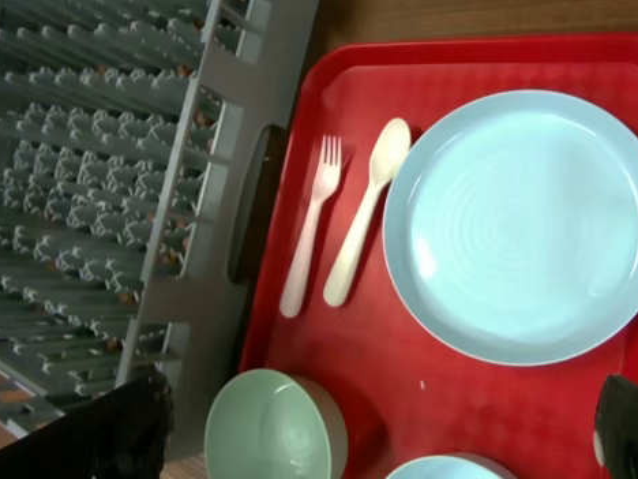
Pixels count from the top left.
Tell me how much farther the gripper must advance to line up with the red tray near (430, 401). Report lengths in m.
0.168 m

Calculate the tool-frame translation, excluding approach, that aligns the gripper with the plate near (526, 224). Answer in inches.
Right by 3.8 in / down by 1.9 in

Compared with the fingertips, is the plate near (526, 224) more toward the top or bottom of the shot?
Top

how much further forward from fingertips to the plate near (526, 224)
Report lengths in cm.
20.5 cm

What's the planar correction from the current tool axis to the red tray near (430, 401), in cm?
Right by 3.2 cm / down by 17.3 cm

